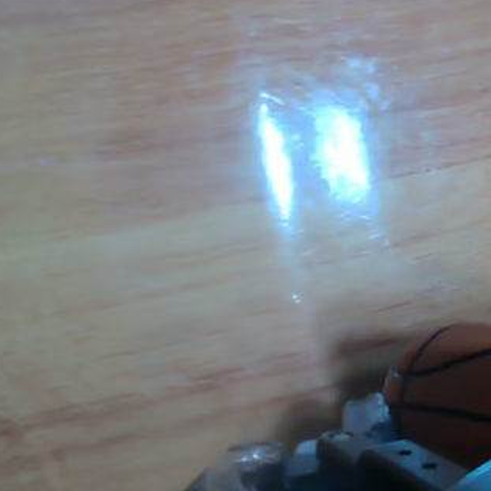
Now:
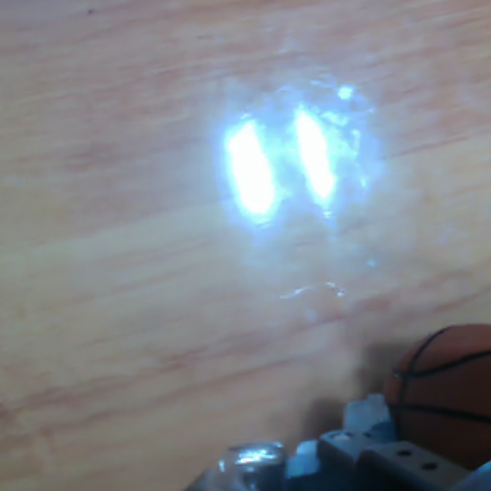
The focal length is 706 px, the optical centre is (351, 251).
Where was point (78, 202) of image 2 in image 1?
[108, 195]
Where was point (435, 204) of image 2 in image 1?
out of view
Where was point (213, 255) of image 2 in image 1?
[256, 263]
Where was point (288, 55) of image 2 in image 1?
[353, 43]
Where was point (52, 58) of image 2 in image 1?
[88, 32]
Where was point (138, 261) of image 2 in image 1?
[171, 265]
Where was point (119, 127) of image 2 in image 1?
[159, 113]
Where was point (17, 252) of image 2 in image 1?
[36, 247]
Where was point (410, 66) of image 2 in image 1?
[489, 63]
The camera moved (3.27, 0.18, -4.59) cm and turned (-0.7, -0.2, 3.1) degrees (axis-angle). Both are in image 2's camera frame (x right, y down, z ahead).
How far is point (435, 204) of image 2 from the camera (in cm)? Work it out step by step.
Same point in image 1: out of view, so can't triangulate
Depth by eye ≈ 41.3 cm
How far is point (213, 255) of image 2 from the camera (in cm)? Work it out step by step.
Same point in image 1: (256, 263)
Lens distortion: small
With the camera's turn undone = (256, 263) rotated by (0.7, 0.2, -3.1) degrees = (259, 259)
Disparity in x = 259 − 213 = 46 px
Pixels from centre = 259 − 351 = -92 px
Depth = (focal length × move right − pixels from centre × move ahead) ÷ disparity = (706 × 3.27 − (-92) × (-4.59)) ÷ 46 = (2308.62 − 422.28) ÷ 46 = 1886.34 ÷ 46 = 41.0 cm
